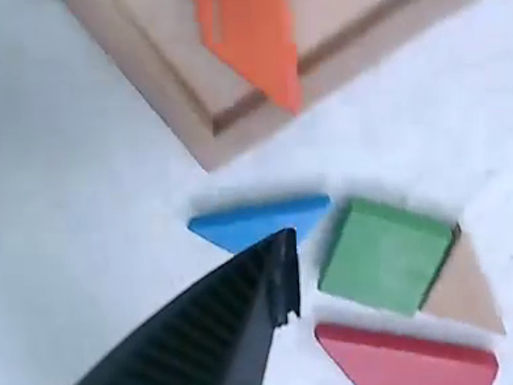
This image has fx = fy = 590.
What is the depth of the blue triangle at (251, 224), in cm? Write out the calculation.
Physical span: about 4.4 cm
Edge pixels: (197, 234), (328, 212)
Span in pixels = sqrt((328 - 197)^2 + (234 - 212)^2) = 133 px
Distance from the camera = focal length * physical span / span in pixels = 590 * 4.4 / 133 = 19.5 cm
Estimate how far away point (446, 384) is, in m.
0.219
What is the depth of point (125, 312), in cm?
22.0
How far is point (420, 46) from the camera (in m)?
0.180
